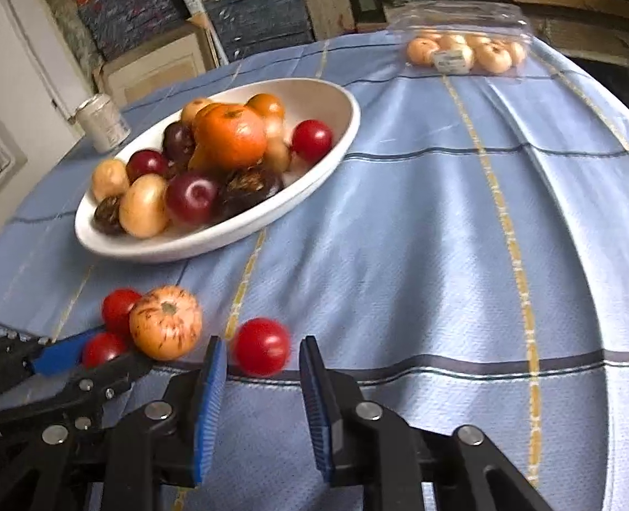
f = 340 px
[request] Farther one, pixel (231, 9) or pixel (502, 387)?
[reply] pixel (231, 9)
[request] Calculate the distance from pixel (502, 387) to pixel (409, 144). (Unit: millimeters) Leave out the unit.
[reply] 189
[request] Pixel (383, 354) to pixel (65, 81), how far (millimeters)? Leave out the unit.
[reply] 1724
